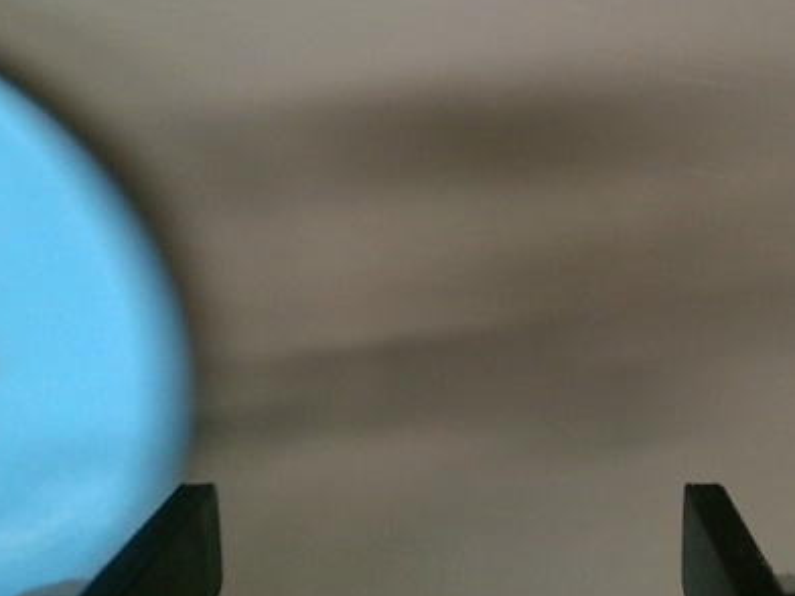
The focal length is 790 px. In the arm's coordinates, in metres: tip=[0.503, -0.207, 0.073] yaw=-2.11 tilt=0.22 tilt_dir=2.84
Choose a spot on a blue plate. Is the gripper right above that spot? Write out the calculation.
Blue plate: at (21, 367)
Going straight down, the gripper lands at: (454, 328)
Error right in the image ≈ -0.127 m
Error up in the image ≈ -0.002 m
Image right, in the arm's axes = (cos(yaw), sin(yaw)) = (cos(-2.11), sin(-2.11)) = (-0.513, -0.858)
Image up, in the arm's axes = (-sin(yaw), cos(yaw)) = (0.858, -0.513)
Move = error right * image right + error up * image up = -0.127 * (-0.513, -0.858) + (-0.002) * (0.858, -0.513) = (0.063, 0.110) m
Goal = tip + move = (0.503, -0.207) + (0.063, 0.110) = (0.566, -0.097) m
Distance to move = sqrt(0.063^2 + 0.110^2) = 0.127 m
Lined up (within 0.02 m)? 0.127 >= 0.02, so no
